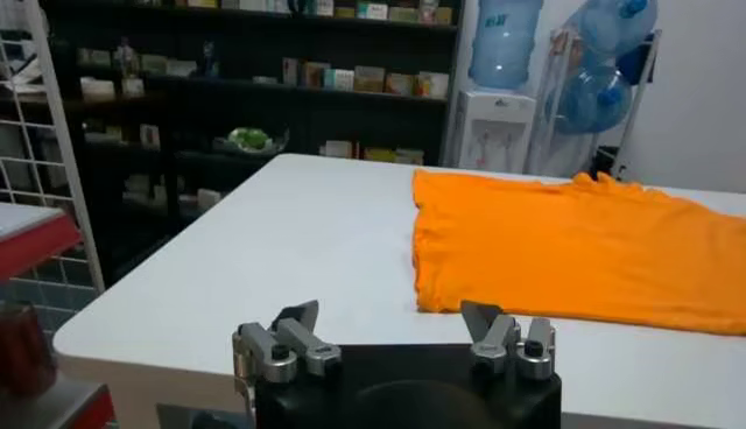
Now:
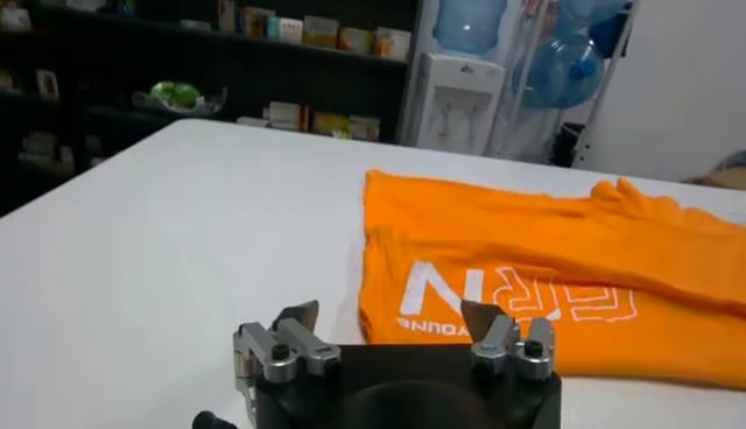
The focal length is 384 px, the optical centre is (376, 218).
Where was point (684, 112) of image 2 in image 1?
[725, 130]
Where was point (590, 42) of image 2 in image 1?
[616, 72]
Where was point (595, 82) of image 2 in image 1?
[623, 107]
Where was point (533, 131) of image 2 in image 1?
[569, 155]
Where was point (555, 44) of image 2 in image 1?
[582, 76]
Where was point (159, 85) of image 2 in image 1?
[235, 131]
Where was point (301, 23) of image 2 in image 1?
[352, 73]
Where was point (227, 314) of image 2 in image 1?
[345, 257]
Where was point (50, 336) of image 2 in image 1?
[259, 262]
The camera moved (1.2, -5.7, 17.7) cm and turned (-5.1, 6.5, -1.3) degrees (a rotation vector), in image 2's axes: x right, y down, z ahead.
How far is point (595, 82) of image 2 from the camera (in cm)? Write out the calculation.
Match in image 1: (623, 107)
Lens distortion: small
With the camera's turn undone = (623, 107) rotated by (5.1, -6.5, 1.3) degrees = (574, 82)
Disparity in x = 574 - 595 = -21 px
Pixels from centre = 574 - 376 = 198 px
Depth = (focal length * move right - pixels from centre * move ahead) / disparity = (384 * 1.2 - 198 * 17.7) / (-21) = (460.8 - 3504.6) / (-21) = -3043.8 / (-21) = 144.9 cm
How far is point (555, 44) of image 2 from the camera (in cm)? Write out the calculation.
Match in image 1: (582, 76)
Lens distortion: small
With the camera's turn undone = (582, 76) rotated by (5.1, -6.5, 1.3) degrees = (539, 49)
Disparity in x = 539 - 555 = -16 px
Pixels from centre = 539 - 376 = 163 px
Depth = (focal length * move right - pixels from centre * move ahead) / disparity = (384 * 1.2 - 163 * 17.7) / (-16) = (460.8 - 2885.1) / (-16) = -2424.3 / (-16) = 151.5 cm
